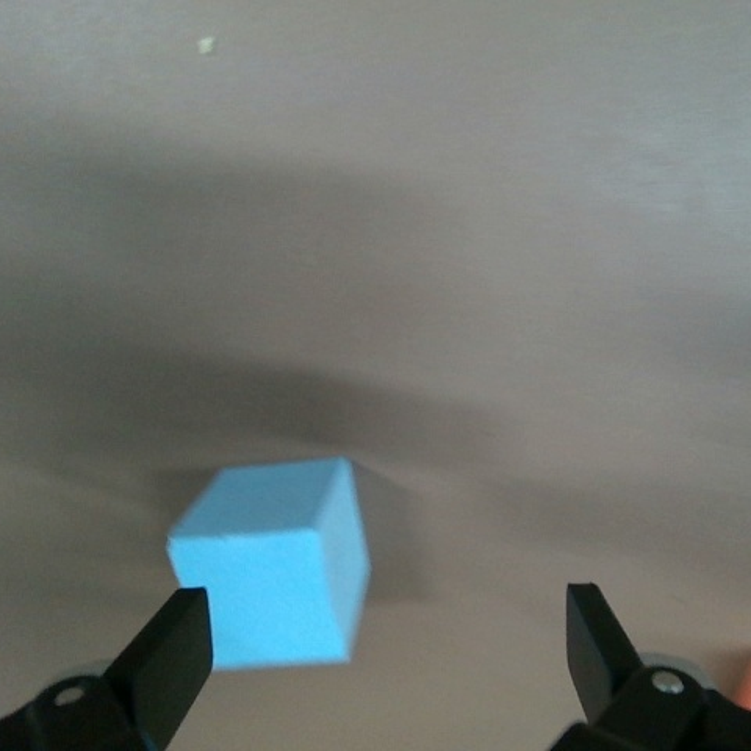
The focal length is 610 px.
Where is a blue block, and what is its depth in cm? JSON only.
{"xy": [271, 538], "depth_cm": 21.3}
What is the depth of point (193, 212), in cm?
24.6
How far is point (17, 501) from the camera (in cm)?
29.4
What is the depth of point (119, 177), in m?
0.243
